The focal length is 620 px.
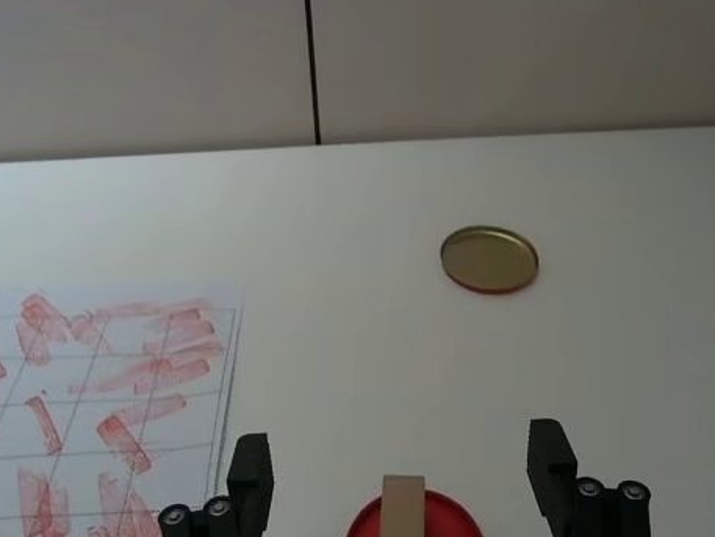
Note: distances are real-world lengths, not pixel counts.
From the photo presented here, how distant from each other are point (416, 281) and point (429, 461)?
0.132 meters

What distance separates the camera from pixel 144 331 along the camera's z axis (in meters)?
0.377

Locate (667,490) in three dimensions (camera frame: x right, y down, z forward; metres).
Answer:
(0.152, 0.109, 0.291)

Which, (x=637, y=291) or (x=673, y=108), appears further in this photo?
(x=673, y=108)

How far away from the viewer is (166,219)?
0.459 meters

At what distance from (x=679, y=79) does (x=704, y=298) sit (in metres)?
0.230

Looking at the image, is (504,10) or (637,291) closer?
(637,291)

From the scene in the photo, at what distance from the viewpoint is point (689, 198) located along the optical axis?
0.466m

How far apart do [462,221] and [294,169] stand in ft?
0.476

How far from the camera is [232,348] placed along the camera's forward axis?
0.366m

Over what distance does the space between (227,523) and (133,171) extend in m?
0.418

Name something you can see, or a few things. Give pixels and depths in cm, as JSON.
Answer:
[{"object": "stamp", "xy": [401, 515], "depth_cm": 24.7}]

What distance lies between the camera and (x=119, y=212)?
46.6 cm

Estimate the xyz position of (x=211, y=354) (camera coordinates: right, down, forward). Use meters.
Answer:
(-0.085, 0.051, 0.362)

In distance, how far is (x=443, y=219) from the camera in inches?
17.83

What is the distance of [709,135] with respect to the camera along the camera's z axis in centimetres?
53.3

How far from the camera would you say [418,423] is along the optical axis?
32.5cm

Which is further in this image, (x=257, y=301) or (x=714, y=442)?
(x=257, y=301)
